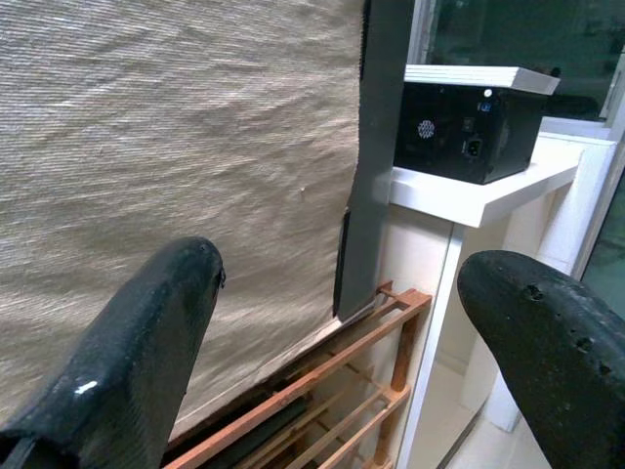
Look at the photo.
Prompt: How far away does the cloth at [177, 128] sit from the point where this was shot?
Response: 24.3 centimeters

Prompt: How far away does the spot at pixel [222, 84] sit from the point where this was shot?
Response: 25.6 centimeters

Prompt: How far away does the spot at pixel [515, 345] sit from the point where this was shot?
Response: 8.0 centimeters

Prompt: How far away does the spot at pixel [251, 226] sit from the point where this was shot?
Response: 30.9 centimeters

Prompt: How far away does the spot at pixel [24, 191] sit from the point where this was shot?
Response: 19.9 centimeters

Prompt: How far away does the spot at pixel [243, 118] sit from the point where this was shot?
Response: 27.4 centimeters

